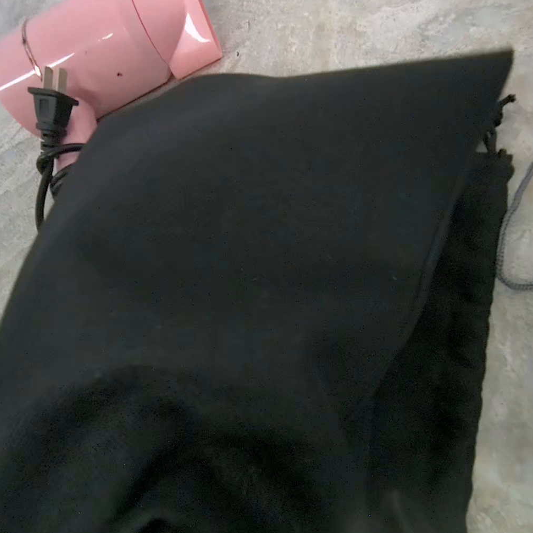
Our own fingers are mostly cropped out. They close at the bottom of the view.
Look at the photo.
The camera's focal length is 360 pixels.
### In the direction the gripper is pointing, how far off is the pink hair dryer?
21.6 centimetres ahead.

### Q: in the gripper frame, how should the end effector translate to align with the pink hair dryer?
Needs 11.3 centimetres to the left and 13.0 centimetres up to point at the pink hair dryer.

